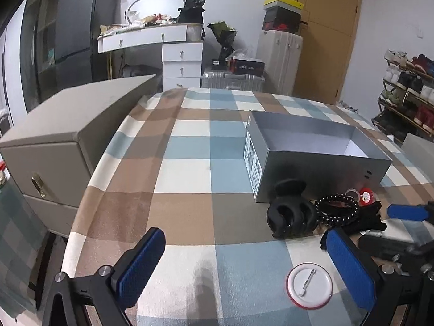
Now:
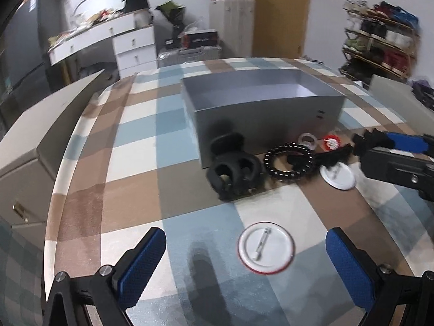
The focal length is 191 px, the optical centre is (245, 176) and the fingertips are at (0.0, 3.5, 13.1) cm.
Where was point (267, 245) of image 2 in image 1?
[311, 284]
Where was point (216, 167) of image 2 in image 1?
[278, 206]
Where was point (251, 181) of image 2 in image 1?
[308, 225]
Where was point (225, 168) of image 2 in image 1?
[285, 209]
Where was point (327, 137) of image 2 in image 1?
[362, 191]
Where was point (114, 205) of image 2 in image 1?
[161, 218]
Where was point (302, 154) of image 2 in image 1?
[349, 207]
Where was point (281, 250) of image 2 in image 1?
[322, 290]
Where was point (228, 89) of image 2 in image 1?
[286, 131]
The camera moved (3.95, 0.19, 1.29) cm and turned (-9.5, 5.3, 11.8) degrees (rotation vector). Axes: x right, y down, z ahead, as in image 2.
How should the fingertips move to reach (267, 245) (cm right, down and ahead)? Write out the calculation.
In image 1: (311, 284)
Lens distortion: too large to triangulate
Depth ≈ 13.7 cm
Right of the camera ≈ 1.6 cm
Down from the camera ≈ 5.3 cm
Offset = (right, down, depth) - fingertips = (1.6, 5.3, 13.7) - (0.0, 3.5, 13.1) = (1.6, 1.8, 0.6) cm
Would the fingertips close on that exact spot? no
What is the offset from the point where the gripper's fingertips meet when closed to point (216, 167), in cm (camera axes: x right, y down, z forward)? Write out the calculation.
In image 1: (278, 206)
Lens distortion: small
With the camera's turn undone = (278, 206) rotated by (9.5, -5.3, -11.8) degrees = (262, 169)
Disparity in x = 262 - 216 = 46 px
Pixels from centre = 262 - 245 = 17 px
Depth = (focal length × move right - pixels from centre × move ahead) / disparity = (191 × 3.95 - 17 × 1.29) / 46 = (754.45 - 21.93) / 46 = 732.52 / 46 = 15.9 cm
Right of the camera = (x - centre x) × depth / focal length = (216 - 245) × 15.9 / 191 = -2.4 cm
Down from the camera = (y - centre y) × depth / focal length = (167 - 176) × 15.9 / 191 = -0.7 cm
Offset = (right, down, depth) - fingertips = (-2.4, -0.7, 15.9) - (0.0, 3.5, 13.1) = (-2.4, -4.2, 2.8) cm
Would the fingertips close on that exact spot? no
